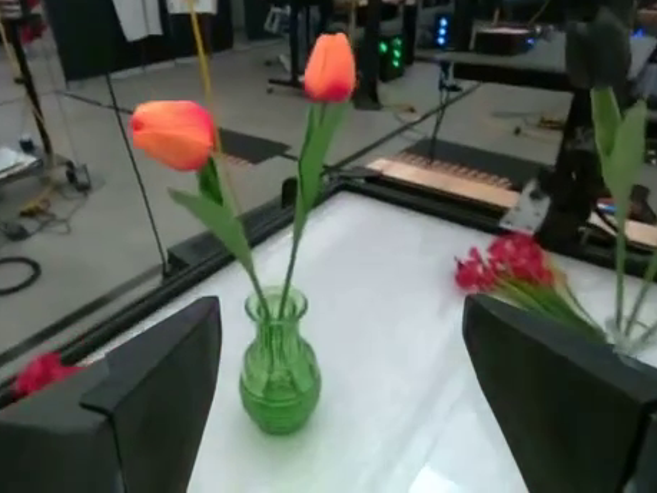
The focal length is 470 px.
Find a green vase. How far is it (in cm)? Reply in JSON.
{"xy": [279, 380], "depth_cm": 38.5}
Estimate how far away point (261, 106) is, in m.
4.214
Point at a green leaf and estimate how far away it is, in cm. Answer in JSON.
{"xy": [209, 178], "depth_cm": 27.3}
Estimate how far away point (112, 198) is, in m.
2.808
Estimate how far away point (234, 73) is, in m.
5.264
